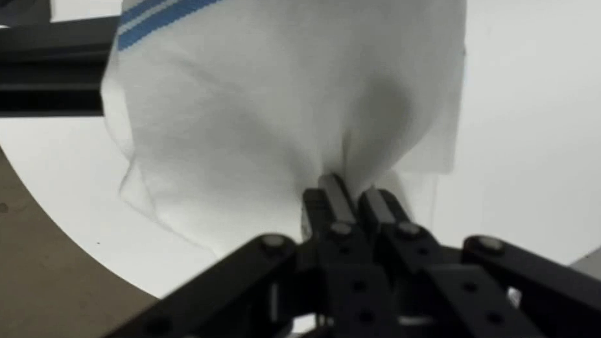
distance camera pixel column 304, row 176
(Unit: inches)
It's about 7.1 inches away.
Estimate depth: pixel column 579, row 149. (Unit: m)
It's about 0.570 meters away.
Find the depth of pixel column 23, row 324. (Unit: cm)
Its depth is about 174.8 centimeters.
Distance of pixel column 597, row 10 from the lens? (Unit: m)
About 0.469 meters from the camera.
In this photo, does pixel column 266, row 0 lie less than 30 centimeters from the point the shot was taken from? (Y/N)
Y
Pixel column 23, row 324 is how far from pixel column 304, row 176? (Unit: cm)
Roughly 198.1 centimeters in a straight line.
